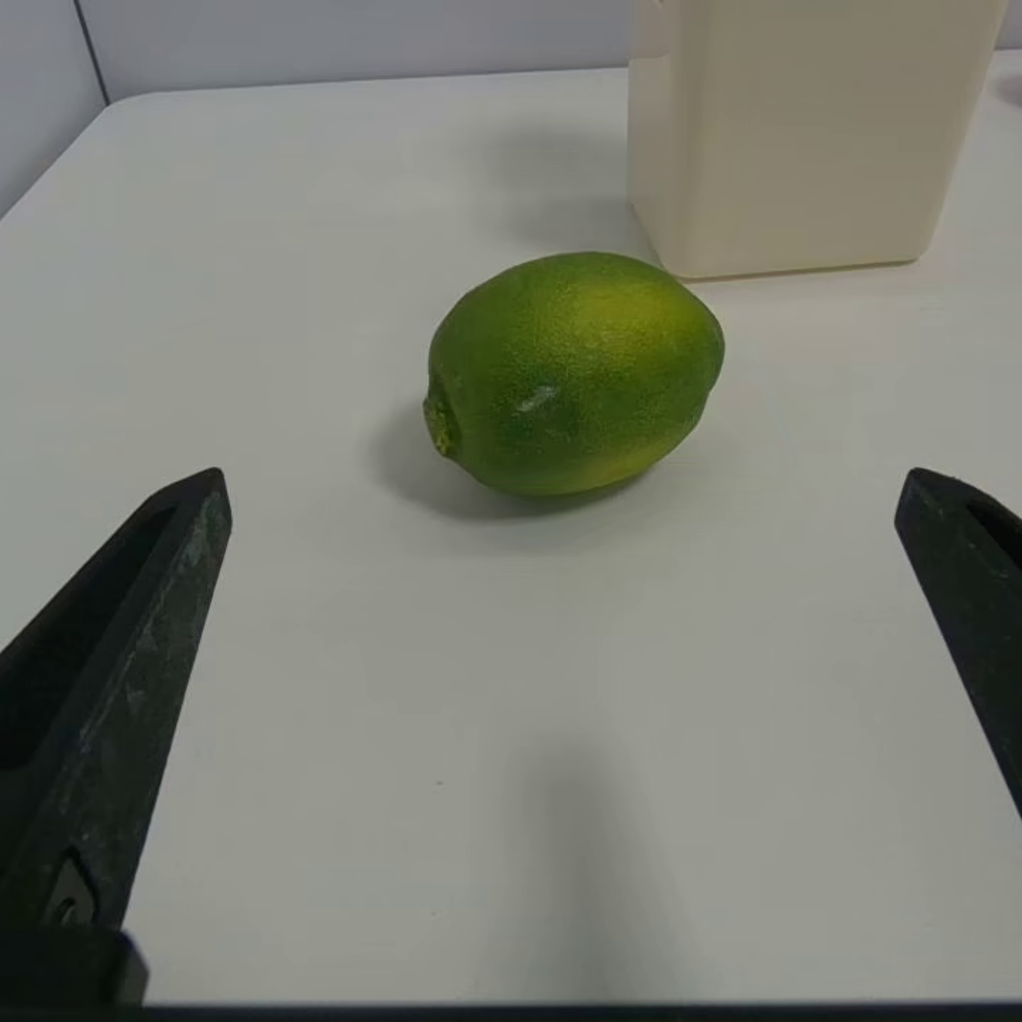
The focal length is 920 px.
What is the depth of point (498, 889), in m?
0.20
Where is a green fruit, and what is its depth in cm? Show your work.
Position in the image: (575, 374)
Edges: (427, 374), (718, 374)
Span in pixels = 718 − 427 = 291 px
True span ≈ 8.4 cm
Distance = focal length × true span ÷ span in pixels = 920 × 8.4 ÷ 291 = 26.6 cm
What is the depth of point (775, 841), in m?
0.20
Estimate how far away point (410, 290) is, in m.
0.38
